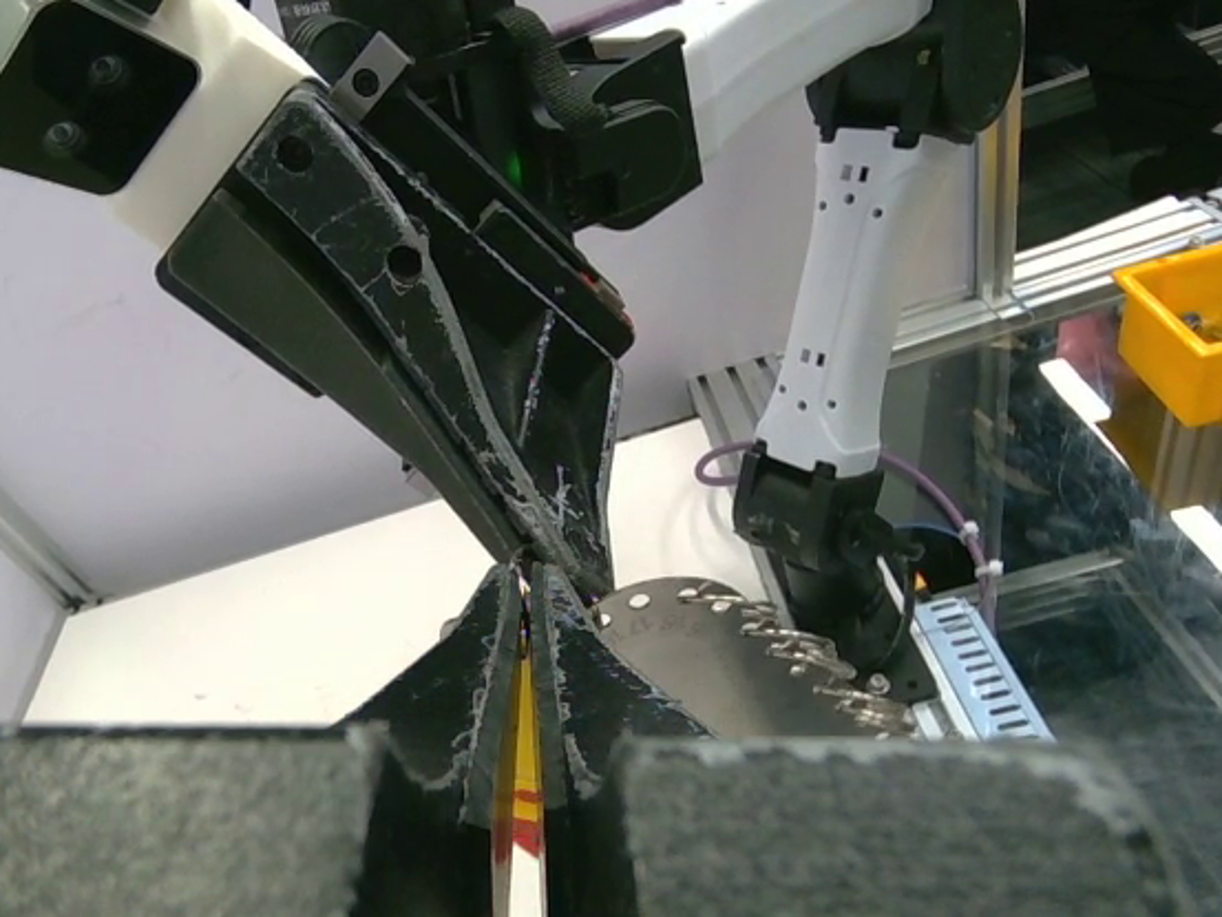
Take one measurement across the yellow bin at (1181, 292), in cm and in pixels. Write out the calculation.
Real size ≈ 12.4 cm
Edge pixels: (1176, 255), (1176, 416)
Size in pixels = 416 − 255 = 161 px
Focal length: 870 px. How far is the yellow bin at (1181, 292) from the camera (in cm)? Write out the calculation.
Depth = focal length × real size ÷ size in pixels = 870 × 12.4 ÷ 161 = 67.0 cm
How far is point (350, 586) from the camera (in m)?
0.81
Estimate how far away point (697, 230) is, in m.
0.76
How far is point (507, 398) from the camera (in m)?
0.20
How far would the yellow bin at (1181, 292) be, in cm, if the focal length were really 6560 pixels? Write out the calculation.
Depth = focal length × real size ÷ size in pixels = 6560 × 12.4 ÷ 161 = 505.2 cm
